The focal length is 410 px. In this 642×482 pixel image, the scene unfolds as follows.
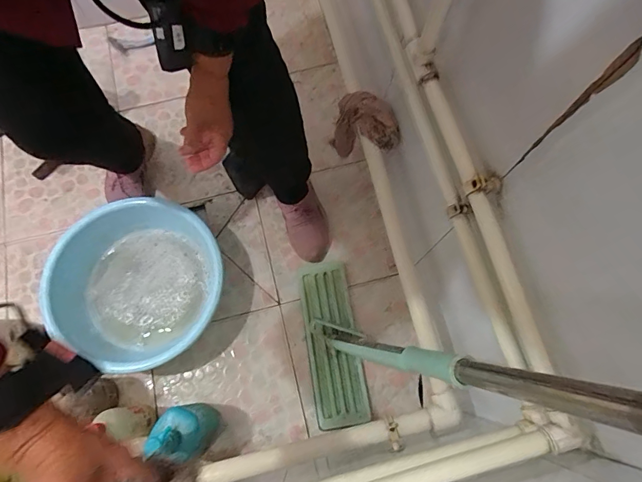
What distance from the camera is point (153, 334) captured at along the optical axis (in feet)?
2.83

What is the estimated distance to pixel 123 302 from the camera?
0.90 m

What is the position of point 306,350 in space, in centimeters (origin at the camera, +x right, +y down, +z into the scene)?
(-3.2, 23.8, 88.8)

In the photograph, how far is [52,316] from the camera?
79.5cm

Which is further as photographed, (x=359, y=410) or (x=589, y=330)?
(x=359, y=410)

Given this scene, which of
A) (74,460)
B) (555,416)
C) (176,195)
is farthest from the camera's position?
(176,195)

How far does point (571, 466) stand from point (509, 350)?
128 millimetres

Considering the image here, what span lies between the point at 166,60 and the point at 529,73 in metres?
0.37

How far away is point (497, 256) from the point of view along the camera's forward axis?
439 mm

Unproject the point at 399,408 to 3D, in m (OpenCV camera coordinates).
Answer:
(0.164, 0.348, 0.844)

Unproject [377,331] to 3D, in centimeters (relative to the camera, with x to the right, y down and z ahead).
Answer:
(13.0, 20.8, 93.9)

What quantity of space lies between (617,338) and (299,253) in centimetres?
66.5

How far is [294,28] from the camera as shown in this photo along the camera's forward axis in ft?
3.53

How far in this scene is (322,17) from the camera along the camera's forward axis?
42.21 inches

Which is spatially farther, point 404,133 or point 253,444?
point 253,444

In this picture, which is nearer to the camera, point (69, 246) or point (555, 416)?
point (555, 416)

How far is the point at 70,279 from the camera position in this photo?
85.4cm

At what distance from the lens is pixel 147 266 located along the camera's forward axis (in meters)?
0.92

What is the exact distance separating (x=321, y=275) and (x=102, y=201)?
57.1 cm

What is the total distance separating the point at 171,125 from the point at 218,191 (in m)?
0.22

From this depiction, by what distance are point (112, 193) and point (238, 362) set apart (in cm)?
48.2

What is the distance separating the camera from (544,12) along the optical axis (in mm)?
337

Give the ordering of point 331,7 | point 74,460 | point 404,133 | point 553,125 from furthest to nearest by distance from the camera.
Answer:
1. point 331,7
2. point 404,133
3. point 553,125
4. point 74,460
